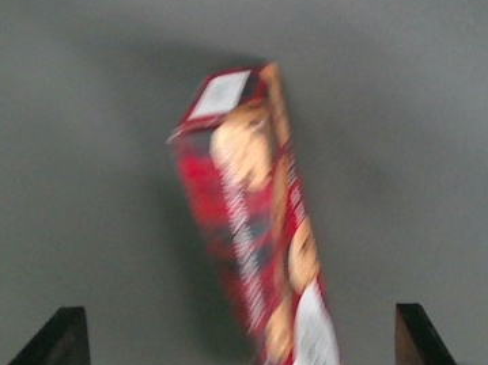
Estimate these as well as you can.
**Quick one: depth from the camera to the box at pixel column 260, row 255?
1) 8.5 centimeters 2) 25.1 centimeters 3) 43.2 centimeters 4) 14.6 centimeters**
2

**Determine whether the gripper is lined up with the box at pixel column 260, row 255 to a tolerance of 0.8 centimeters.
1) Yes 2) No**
2

